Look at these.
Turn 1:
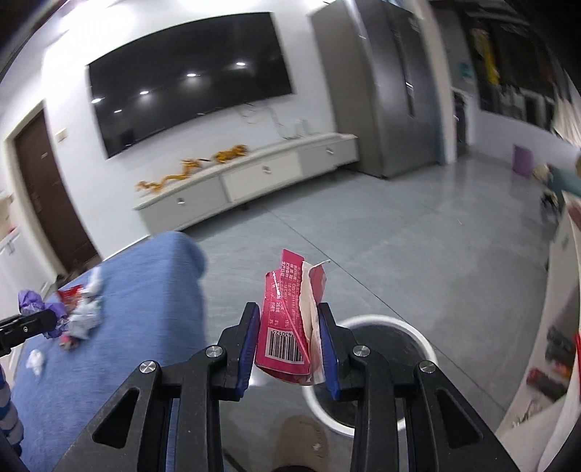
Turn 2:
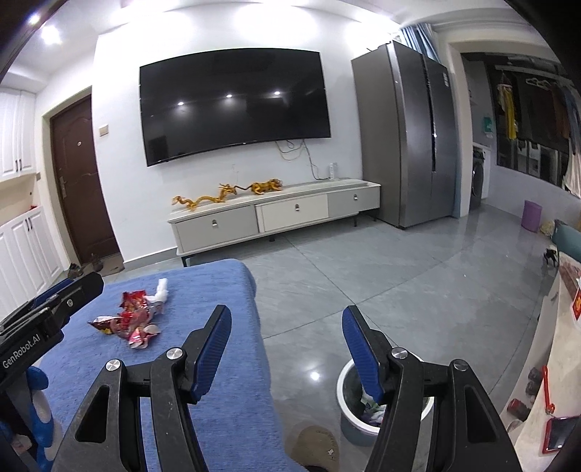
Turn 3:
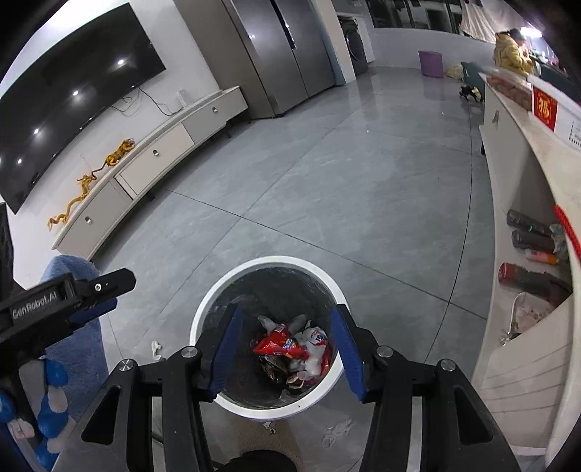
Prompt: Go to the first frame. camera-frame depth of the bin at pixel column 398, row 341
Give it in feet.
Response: 1.3 feet.

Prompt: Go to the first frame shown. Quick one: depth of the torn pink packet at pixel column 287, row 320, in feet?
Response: 0.3 feet.

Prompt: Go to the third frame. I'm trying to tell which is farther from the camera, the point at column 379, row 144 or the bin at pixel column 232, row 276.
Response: The point at column 379, row 144.

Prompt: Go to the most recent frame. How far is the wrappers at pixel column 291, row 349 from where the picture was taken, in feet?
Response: 1.2 feet.

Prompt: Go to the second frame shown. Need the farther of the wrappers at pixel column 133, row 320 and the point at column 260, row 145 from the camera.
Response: The point at column 260, row 145.

